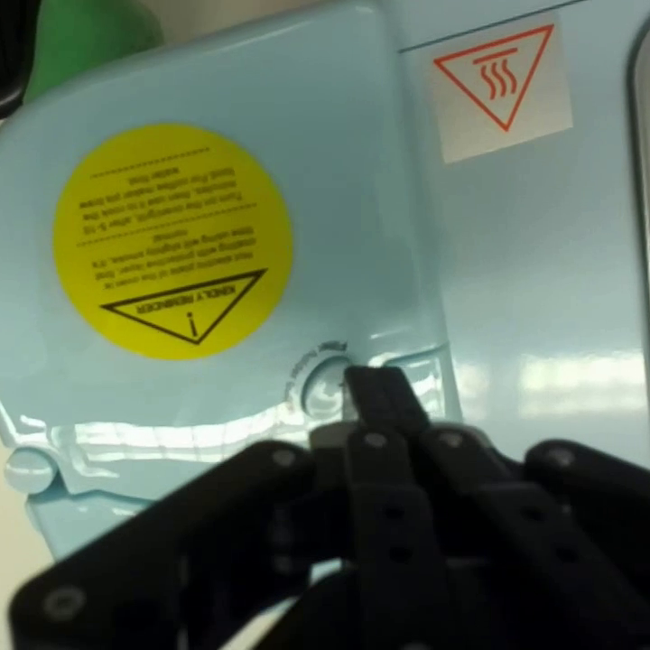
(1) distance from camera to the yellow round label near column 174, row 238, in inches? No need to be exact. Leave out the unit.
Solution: 7
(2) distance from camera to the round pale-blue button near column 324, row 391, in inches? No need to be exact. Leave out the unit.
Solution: 8
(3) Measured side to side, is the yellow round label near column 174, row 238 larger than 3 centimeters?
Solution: Yes
